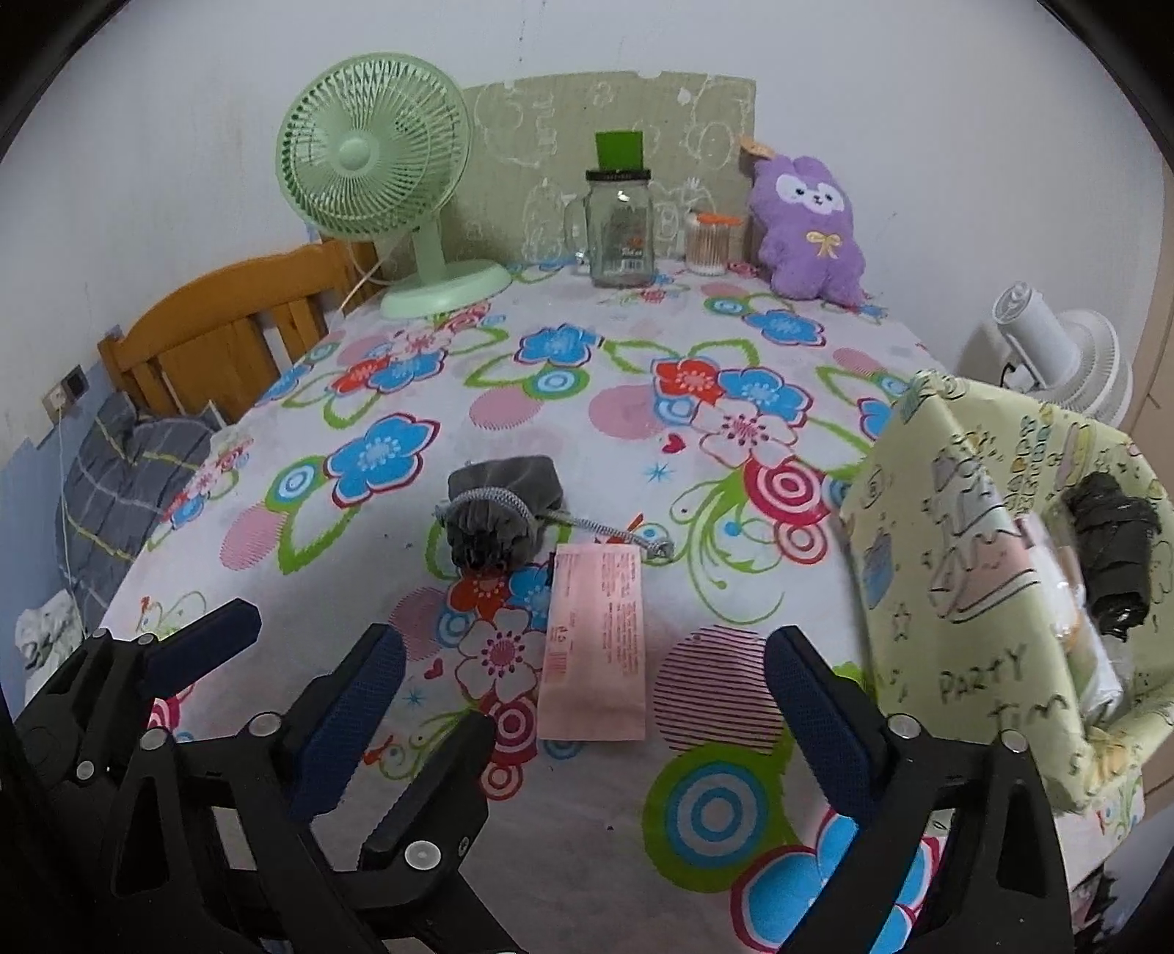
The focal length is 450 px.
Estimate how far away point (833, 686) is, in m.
0.079
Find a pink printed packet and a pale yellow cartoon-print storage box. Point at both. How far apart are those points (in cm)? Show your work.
Pink printed packet: pixel (593, 693), depth ≈ 15.7 cm
Pale yellow cartoon-print storage box: pixel (952, 468), depth ≈ 10.8 cm
Offset in the image plane ≈ 13.9 cm
Depth offset = 15.7 - 10.8 = 4.9 cm
Distance = √(offset in the image plane² + depth offset²) = √(13.9² + 4.9²) = 14.7 cm
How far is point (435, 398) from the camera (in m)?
0.332
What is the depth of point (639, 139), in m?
0.363
